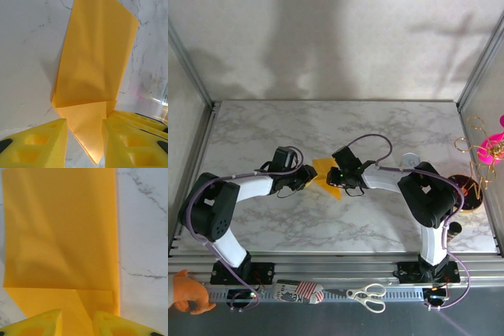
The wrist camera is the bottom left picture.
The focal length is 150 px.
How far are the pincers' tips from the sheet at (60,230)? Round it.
Approx. 6 cm
